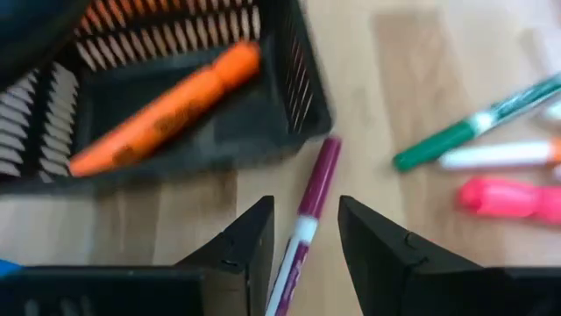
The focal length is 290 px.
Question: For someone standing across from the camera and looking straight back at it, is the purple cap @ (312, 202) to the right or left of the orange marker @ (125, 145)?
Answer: left

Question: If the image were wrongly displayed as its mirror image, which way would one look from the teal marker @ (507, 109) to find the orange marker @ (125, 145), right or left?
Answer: right

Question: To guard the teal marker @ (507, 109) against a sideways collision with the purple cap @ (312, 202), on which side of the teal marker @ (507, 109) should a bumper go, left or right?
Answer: left

